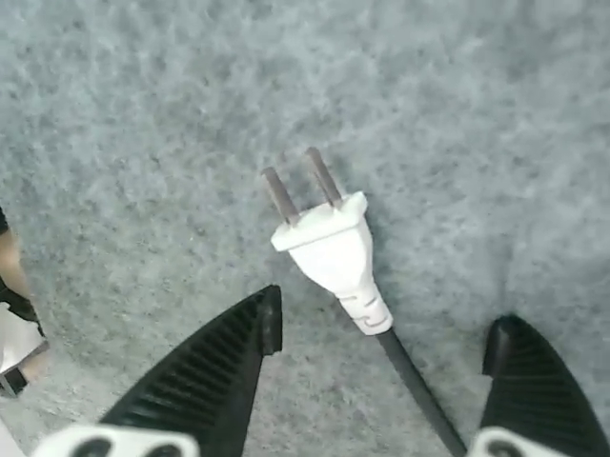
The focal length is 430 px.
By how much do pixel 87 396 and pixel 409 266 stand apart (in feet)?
0.557

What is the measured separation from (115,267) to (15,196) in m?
0.042

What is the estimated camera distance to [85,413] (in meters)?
0.207

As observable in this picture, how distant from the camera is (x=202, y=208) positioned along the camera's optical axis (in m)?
0.123

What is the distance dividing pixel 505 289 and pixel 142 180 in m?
0.103

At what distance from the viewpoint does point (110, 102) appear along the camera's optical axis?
4.57 inches

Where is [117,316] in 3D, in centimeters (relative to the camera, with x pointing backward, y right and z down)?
(-16.1, -7.4, 3.3)

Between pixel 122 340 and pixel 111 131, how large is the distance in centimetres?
8.6

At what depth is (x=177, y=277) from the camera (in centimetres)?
14.0

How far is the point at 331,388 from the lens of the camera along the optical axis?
14.2cm

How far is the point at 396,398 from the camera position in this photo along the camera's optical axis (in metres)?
0.134

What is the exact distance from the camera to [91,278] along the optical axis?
15.5 cm

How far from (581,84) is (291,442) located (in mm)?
149

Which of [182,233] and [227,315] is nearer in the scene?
[227,315]

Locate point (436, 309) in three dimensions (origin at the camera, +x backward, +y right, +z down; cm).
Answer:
(-11.4, 3.2, 2.2)

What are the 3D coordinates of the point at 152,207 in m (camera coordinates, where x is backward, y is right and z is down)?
(-0.129, -0.048, -0.006)

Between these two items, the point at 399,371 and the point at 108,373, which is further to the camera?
the point at 108,373

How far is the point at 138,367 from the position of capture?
0.565 ft

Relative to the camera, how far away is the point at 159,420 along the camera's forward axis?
0.265ft

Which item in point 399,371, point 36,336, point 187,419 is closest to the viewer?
point 187,419

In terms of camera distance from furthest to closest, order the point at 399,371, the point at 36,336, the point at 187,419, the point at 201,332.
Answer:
the point at 36,336 > the point at 399,371 > the point at 201,332 > the point at 187,419

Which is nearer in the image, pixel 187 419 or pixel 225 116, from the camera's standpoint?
pixel 187 419
